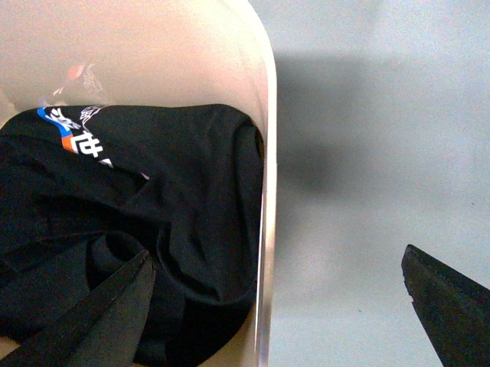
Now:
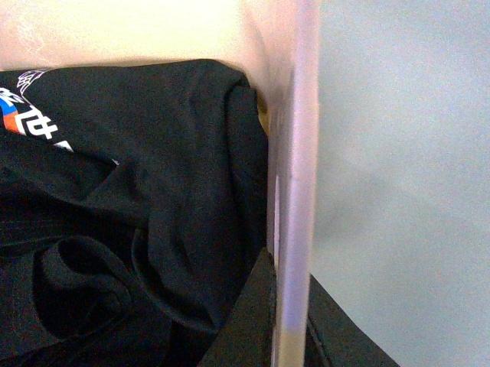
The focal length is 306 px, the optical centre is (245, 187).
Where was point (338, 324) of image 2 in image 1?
on the gripper
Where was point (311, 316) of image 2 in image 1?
on the gripper
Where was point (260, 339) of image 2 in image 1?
on the gripper
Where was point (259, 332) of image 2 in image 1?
on the gripper
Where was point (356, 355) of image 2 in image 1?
on the gripper
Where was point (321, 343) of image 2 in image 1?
on the gripper
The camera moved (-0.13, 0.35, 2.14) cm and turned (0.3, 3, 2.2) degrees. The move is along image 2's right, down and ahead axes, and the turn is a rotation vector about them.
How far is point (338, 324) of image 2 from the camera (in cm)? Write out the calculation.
Same point in image 1: it moves with the camera, so can't triangulate
Depth by eye ≈ 7.0 cm
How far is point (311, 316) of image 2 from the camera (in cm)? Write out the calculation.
Same point in image 1: it moves with the camera, so can't triangulate
Depth by eye ≈ 7.0 cm
